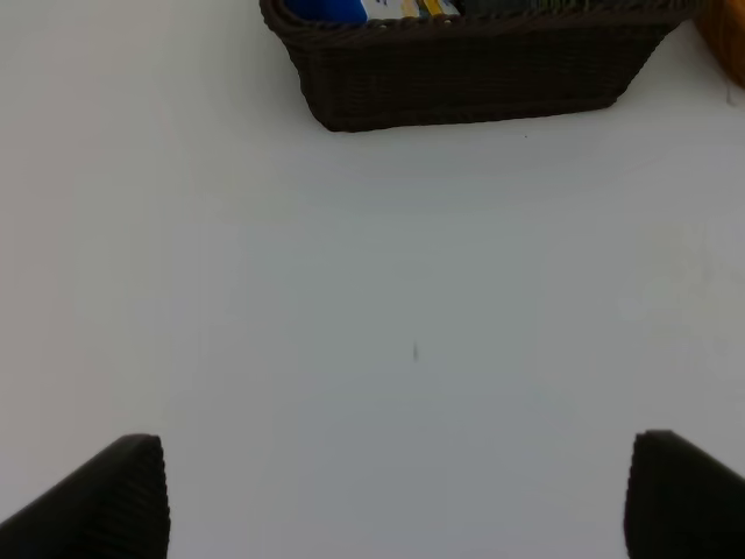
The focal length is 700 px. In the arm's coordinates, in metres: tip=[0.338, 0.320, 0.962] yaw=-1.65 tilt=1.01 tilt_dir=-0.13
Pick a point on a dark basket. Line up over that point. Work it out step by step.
Dark basket: at (466, 76)
Spot straight below the gripper: below the picture
Offset right in the picture: about 0.073 m
Offset up in the picture: about 0.345 m
Picture right, in the arm's axes = (cos(yaw), sin(yaw)) = (cos(-1.65), sin(-1.65)) = (-0.079, -0.997)
Picture up, in the arm's axes = (-sin(yaw), cos(yaw)) = (0.997, -0.079)
Move = offset right * picture right + offset up * picture up = 0.073 * (-0.079, -0.997) + 0.345 * (0.997, -0.079) = (0.338, -0.100) m
Target = tip + move = (0.338, 0.320) + (0.338, -0.100) = (0.676, 0.220) m
Distance to move = sqrt(0.338^2 + (-0.100)^2) = 0.352 m
Lined up before moving (within 0.02 m)? 0.352 >= 0.02, so no
